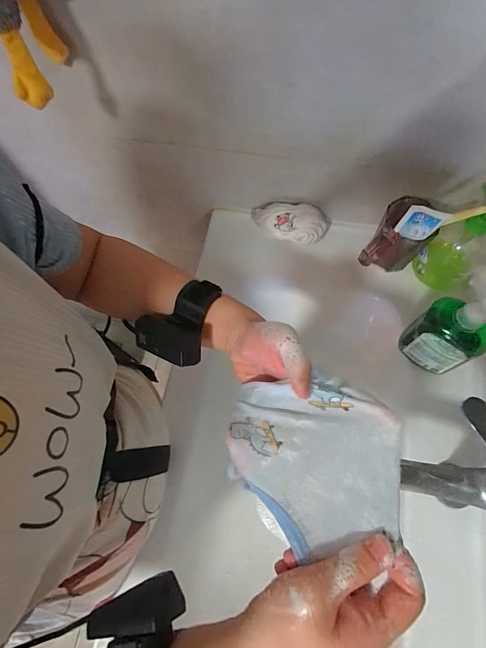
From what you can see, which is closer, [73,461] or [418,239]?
[73,461]

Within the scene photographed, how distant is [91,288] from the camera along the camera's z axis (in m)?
0.374

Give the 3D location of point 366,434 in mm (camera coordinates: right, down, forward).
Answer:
(95, 84, 253)

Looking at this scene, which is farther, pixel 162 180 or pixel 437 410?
pixel 162 180

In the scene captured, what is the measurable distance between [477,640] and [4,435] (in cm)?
55.2

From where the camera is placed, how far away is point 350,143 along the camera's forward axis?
45.4 cm

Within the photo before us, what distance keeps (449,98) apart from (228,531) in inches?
26.13

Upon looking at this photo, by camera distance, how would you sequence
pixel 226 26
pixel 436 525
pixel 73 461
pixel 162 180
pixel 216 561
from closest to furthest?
pixel 73 461, pixel 226 26, pixel 436 525, pixel 216 561, pixel 162 180

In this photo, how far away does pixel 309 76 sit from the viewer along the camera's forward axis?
38.5 centimetres

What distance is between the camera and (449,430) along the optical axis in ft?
1.534

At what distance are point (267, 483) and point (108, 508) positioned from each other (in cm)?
17.2

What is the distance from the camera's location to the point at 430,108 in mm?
388

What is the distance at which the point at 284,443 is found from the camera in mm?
270

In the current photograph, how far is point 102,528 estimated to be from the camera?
12.81 inches

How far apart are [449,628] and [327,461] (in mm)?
364

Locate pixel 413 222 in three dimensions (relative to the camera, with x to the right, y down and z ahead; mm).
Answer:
(232, -137, 445)

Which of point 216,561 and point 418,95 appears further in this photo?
point 216,561

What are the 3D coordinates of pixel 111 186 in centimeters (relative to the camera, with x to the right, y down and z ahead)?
(-24.4, -25.8, 63.0)

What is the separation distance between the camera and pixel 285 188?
548 millimetres

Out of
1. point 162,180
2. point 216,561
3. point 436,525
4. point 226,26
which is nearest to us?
point 226,26

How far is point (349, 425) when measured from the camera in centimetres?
26.0

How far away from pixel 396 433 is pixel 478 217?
365mm

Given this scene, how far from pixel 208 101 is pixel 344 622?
21.24 inches
